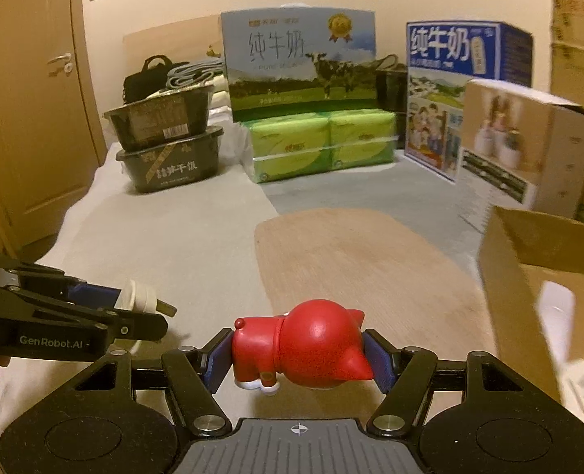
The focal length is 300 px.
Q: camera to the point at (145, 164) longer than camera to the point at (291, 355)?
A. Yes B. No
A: A
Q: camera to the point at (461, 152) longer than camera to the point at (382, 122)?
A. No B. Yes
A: A
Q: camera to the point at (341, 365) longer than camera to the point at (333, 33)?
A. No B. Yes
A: A
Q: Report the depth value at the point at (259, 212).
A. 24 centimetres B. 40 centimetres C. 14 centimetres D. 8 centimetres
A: B
